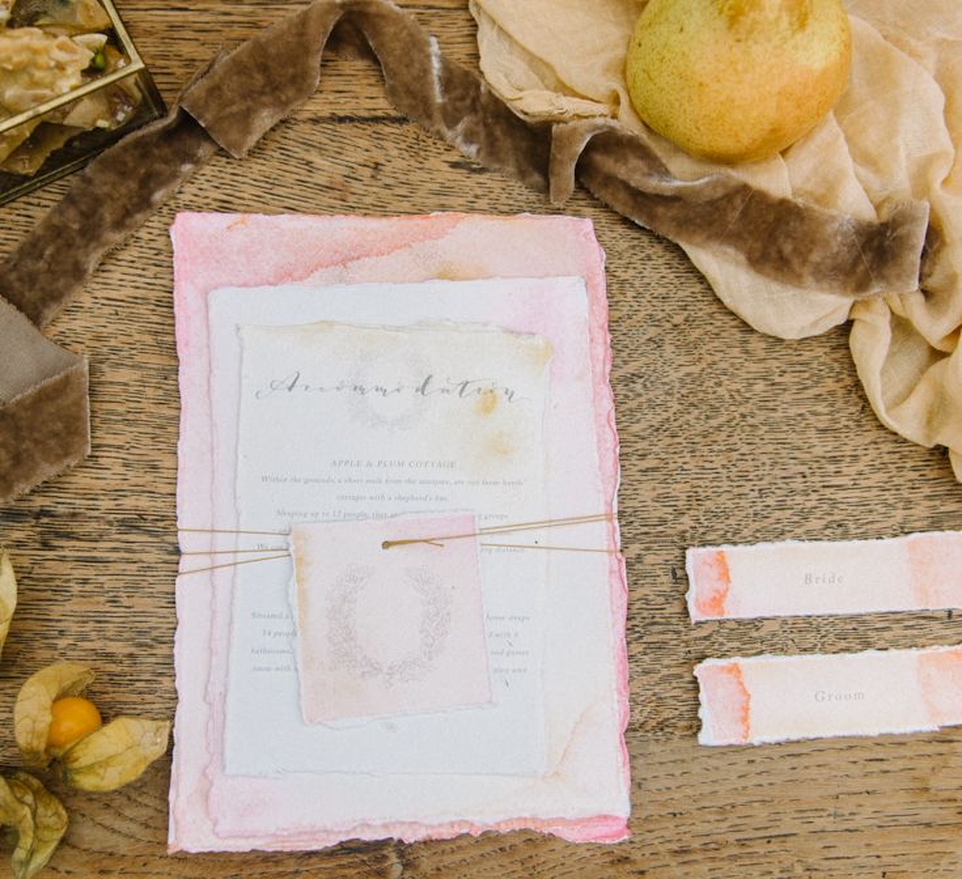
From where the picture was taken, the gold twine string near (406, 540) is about 17.2 inches away.
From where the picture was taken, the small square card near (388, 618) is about 17.1 inches away.
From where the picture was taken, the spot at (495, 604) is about 17.2 inches away.
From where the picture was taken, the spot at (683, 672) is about 17.5 inches away.
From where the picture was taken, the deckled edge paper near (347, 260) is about 17.6 inches away.
